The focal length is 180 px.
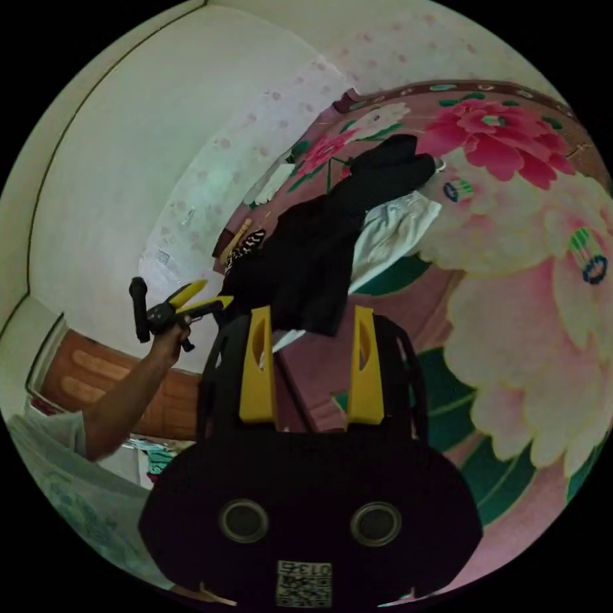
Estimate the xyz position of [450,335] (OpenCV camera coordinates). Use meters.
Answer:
(0.162, 0.032, 0.168)

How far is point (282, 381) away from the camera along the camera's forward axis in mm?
317

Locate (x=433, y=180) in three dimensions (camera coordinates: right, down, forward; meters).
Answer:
(0.249, -0.249, 0.262)

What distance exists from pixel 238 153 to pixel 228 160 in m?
0.083

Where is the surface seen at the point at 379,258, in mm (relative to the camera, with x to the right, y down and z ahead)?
(117, -77, 278)

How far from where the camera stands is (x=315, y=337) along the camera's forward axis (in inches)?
12.13

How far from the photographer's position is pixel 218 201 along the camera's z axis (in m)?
1.176

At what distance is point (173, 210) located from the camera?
107.0 centimetres

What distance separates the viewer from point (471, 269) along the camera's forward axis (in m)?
0.174

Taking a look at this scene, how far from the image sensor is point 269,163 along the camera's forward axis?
3.766ft

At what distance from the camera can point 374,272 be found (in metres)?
0.275

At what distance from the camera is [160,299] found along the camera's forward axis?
140.9cm

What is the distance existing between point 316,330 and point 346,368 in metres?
0.084

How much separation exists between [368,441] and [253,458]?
0.115 feet

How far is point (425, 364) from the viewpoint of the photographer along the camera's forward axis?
6.97 inches

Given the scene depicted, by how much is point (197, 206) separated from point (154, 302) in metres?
0.974

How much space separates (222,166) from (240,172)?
14.2 centimetres

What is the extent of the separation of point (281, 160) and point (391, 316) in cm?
146.4
